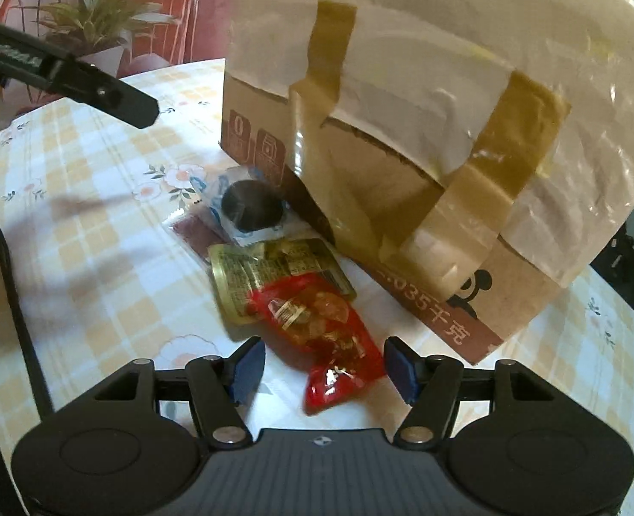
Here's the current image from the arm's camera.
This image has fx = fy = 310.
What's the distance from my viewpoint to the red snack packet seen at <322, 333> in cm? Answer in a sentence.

It's roughly 14.4 cm from the lens.

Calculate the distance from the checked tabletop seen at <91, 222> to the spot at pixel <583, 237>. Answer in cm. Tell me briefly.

Just about 31.0 cm.

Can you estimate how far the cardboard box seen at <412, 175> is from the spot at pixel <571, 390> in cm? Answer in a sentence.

The distance is about 21.6 cm.

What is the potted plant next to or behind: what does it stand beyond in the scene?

Beyond the far edge of the table

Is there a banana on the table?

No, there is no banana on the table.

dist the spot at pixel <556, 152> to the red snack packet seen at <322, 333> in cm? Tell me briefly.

About 13.0 cm apart.

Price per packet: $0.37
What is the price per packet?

$0.37 per packet

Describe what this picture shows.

A black gripper reaches over a table with a checked floral cloth, where several small packets lie in front of a taped brown cardboard box.

